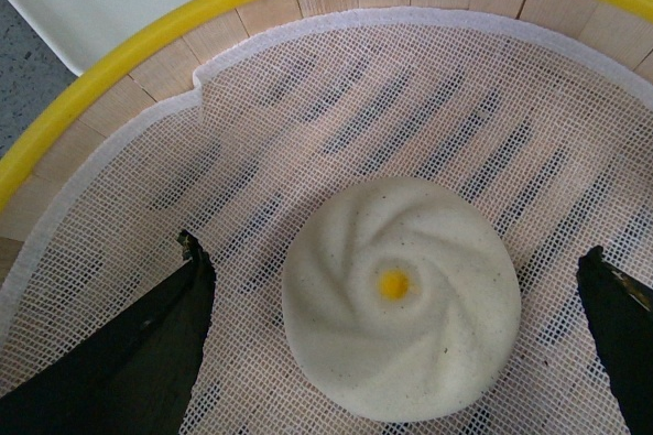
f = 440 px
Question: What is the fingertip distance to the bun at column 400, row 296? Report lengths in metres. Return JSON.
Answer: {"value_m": 0.013}

